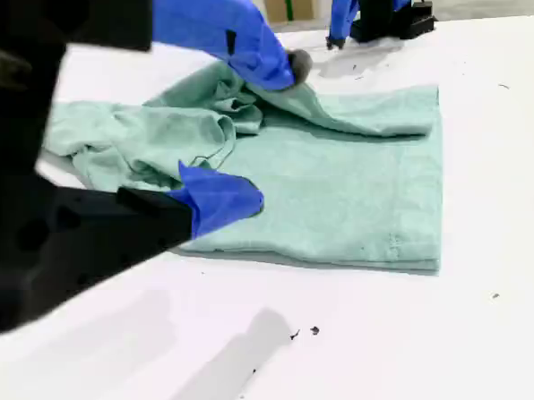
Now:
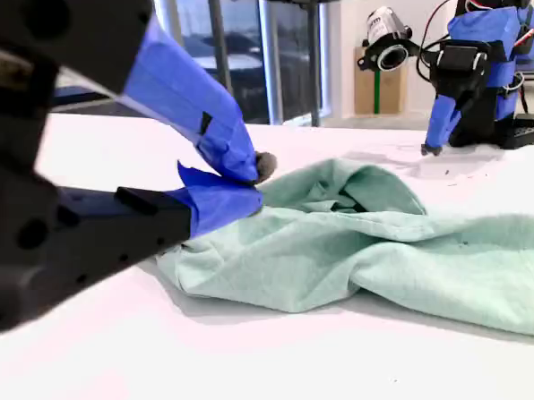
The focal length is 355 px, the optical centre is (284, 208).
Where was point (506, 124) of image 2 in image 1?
[404, 14]
